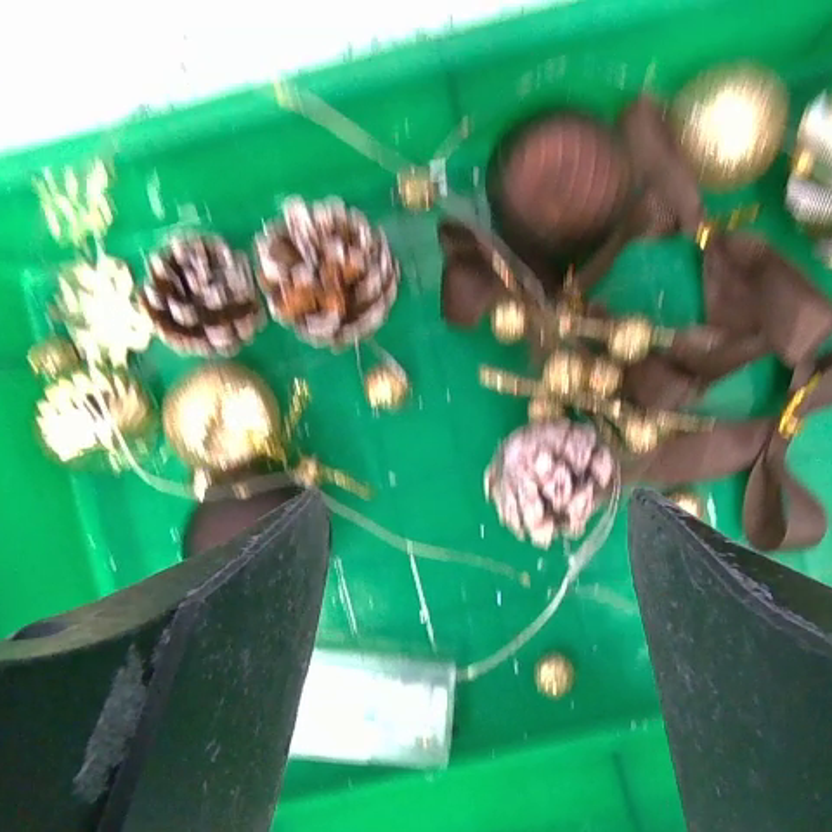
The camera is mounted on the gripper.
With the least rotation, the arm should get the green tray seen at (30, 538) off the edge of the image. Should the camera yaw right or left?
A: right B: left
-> A
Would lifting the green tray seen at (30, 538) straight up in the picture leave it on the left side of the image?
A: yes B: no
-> A
